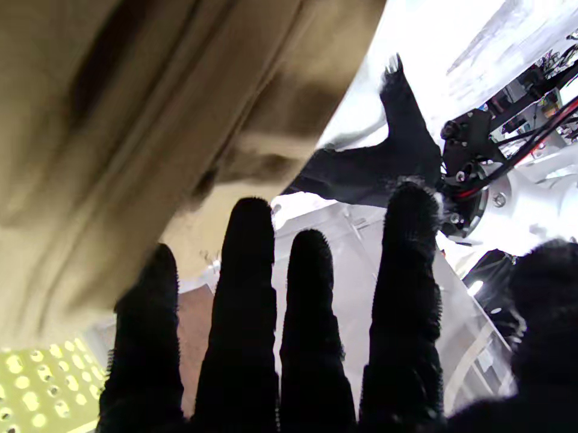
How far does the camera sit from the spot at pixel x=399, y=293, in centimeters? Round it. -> approx. 10 cm
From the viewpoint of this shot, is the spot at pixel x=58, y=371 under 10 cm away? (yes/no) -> no
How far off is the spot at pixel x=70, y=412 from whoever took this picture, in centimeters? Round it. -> approx. 29 cm
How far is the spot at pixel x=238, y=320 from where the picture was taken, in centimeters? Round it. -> approx. 9 cm
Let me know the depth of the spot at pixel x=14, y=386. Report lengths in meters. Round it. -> approx. 0.28 m
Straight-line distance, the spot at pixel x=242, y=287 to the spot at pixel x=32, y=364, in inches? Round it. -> approx. 13 in
